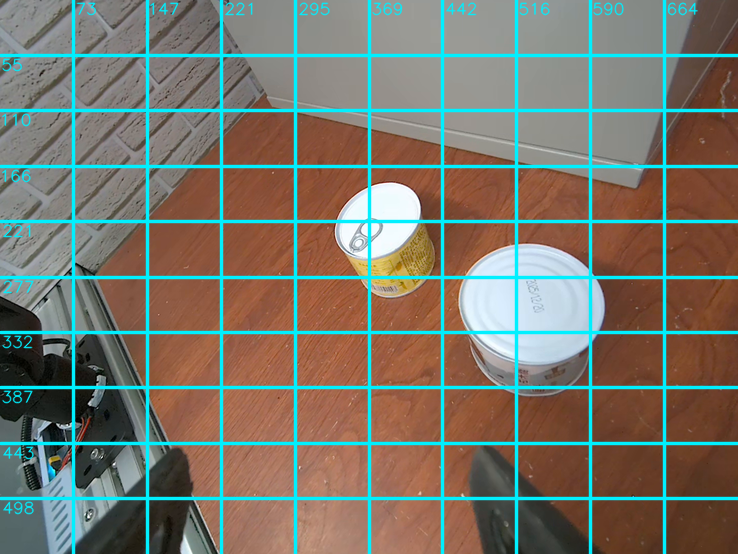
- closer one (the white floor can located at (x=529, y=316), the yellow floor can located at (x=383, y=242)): white floor can
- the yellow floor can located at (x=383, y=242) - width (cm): 6.8
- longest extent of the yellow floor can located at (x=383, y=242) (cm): 9.6
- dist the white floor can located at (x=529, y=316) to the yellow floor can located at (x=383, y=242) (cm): 11.5
